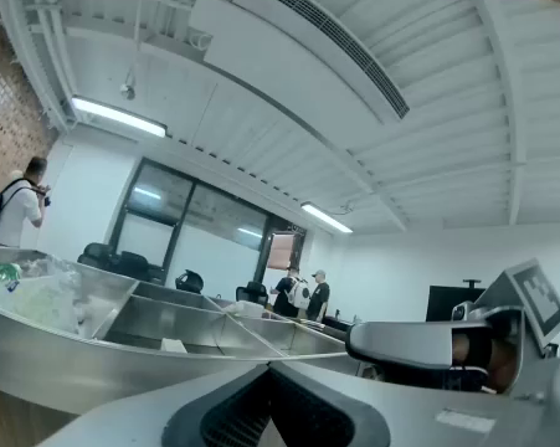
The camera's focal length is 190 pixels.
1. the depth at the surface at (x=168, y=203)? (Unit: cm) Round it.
273 cm
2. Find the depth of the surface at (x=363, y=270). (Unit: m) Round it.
3.49 m
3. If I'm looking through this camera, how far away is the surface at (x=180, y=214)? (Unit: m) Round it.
2.80 m
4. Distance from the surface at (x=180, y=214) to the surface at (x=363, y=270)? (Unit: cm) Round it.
348 cm
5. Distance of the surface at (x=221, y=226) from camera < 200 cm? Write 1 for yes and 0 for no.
0
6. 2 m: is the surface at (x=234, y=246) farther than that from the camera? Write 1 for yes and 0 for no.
1
